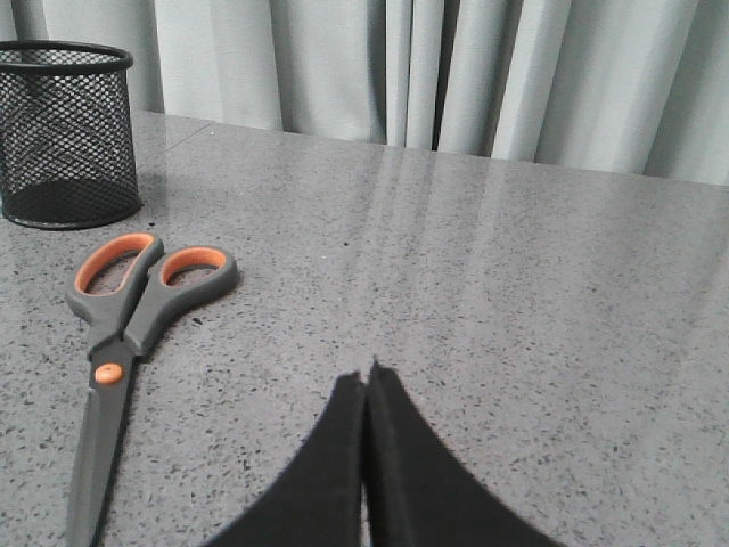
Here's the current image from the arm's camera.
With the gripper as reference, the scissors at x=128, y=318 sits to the left.
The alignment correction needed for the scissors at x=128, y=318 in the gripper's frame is 10.8 centimeters left and 4.2 centimeters down.
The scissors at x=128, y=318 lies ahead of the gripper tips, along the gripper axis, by 13.2 centimeters.
